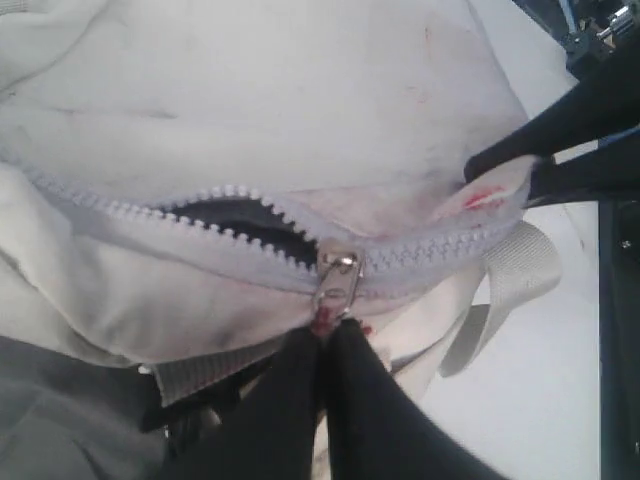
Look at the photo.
sensor-to-spot at pixel column 358, row 372 distance	9 centimetres
closest between the spot at pixel column 626, row 67 and the spot at pixel column 564, row 45	The spot at pixel column 626, row 67
distance the spot at pixel column 476, row 410 to the spot at pixel column 519, row 351	7 centimetres
